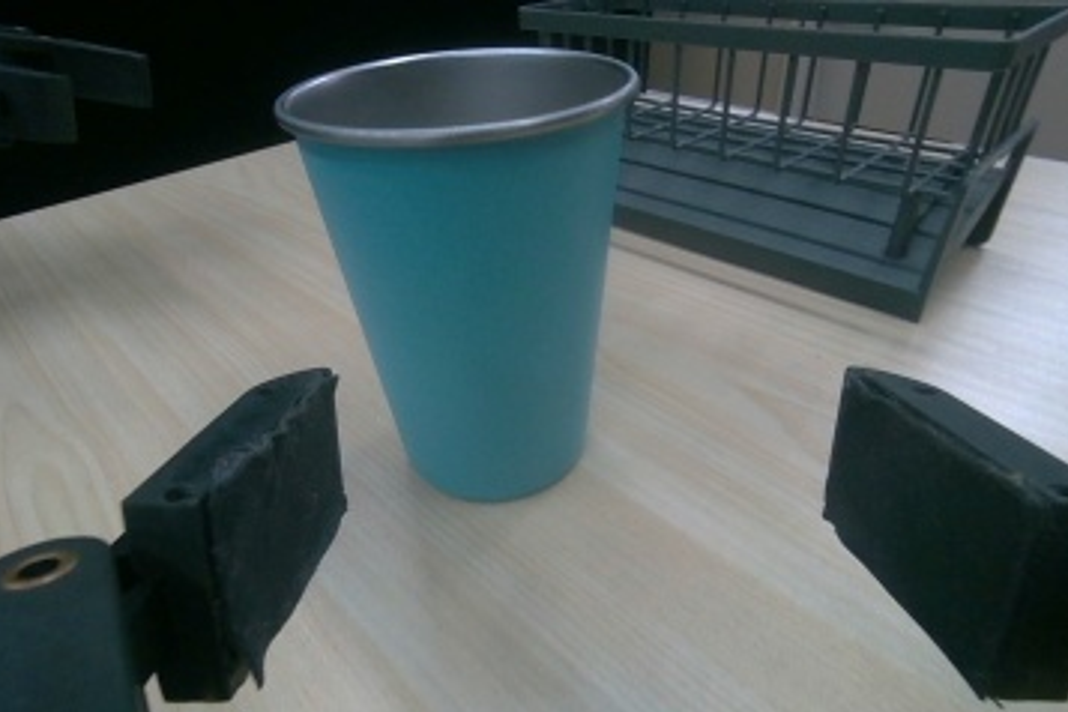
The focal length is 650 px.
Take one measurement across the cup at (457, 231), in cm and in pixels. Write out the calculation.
Real size ≈ 13.0 cm
Opposite edges: (457, 52), (457, 495)
Apparent size = 495 - 52 = 443 px
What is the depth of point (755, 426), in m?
0.221
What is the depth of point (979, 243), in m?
0.320
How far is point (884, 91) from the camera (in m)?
1.541
